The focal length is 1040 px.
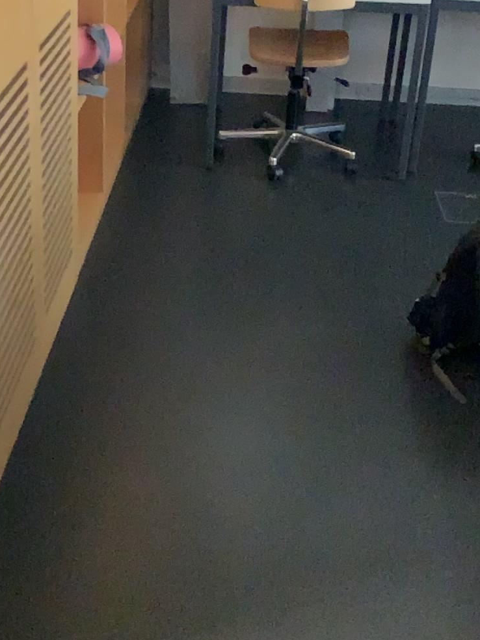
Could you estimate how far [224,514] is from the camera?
7.63ft

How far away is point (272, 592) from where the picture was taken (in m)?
2.14

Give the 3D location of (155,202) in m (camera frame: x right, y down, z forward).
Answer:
(-0.31, -0.43, 3.79)

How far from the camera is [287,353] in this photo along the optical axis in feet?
9.60

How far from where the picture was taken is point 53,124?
2.61 metres

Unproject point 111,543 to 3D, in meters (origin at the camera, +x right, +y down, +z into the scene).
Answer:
(-0.27, 0.46, 2.22)

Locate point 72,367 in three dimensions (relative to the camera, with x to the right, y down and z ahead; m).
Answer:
(-0.45, 0.13, 2.78)

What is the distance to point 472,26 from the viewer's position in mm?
4638

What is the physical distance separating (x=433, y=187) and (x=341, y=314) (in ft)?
3.74

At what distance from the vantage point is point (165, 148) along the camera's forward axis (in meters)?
4.26

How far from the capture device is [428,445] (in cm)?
260

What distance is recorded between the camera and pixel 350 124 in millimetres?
4578

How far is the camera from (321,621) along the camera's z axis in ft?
6.83
